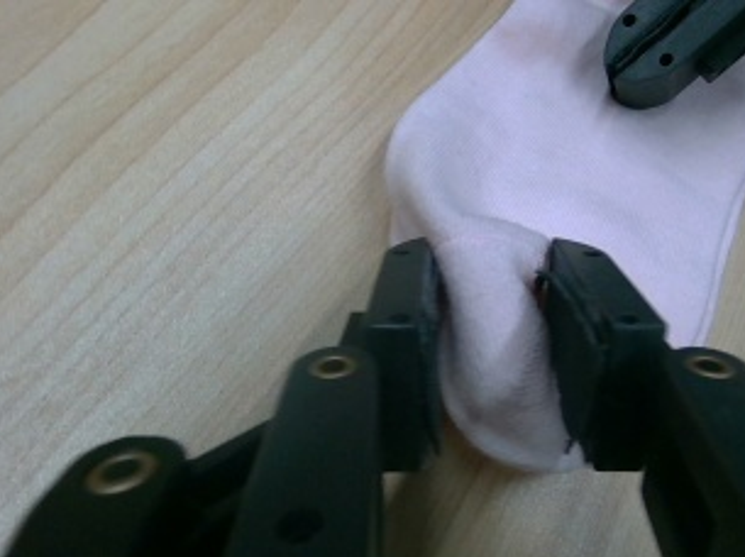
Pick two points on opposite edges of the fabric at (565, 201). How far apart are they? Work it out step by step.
Physical size: about 8.4 cm
Edge pixels: (397, 131), (721, 267)
Size in pixels = sqrt((721 - 397)^2 + (267 - 131)^2) = 351 px
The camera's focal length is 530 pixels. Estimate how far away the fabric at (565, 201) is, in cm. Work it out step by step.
Distance from the camera = focal length * physical size / size in pixels = 530 * 8.4 / 351 = 12.7 cm
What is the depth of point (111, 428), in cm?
9.1
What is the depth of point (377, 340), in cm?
7.3
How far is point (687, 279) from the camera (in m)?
0.116
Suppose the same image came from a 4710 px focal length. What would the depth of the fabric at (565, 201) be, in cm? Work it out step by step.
Distance from the camera = focal length * physical size / size in pixels = 4710 * 8.4 / 351 = 112.7 cm
